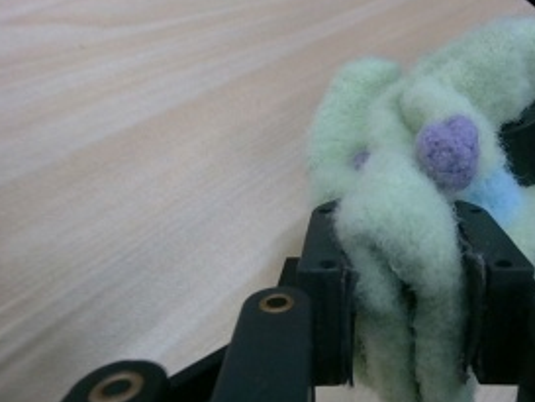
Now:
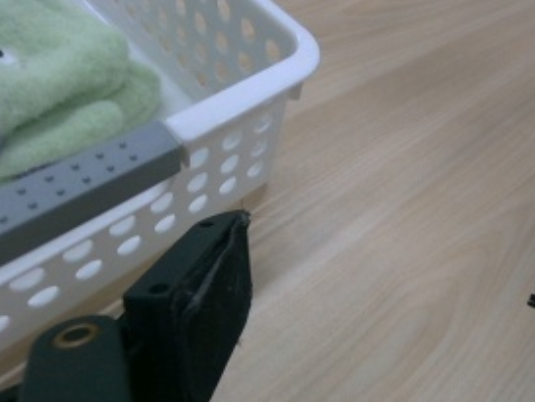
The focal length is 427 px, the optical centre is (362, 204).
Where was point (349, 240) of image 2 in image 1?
hidden
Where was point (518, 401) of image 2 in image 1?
out of view
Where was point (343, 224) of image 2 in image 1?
[129, 341]
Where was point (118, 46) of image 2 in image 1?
out of view
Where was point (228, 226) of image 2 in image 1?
on the gripper
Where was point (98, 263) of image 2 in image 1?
out of view
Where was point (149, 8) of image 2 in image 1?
out of view
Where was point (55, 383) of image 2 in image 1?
on the gripper
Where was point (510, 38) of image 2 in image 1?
[418, 26]
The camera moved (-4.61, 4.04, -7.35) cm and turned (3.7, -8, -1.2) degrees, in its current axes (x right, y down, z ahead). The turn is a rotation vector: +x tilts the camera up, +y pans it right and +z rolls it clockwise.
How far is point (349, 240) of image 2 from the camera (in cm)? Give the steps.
In image 1: hidden, so can't triangulate
Estimated depth ~ 20.8 cm
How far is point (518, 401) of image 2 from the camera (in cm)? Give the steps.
In image 1: out of view, so can't triangulate
Estimated depth ~ 18.6 cm
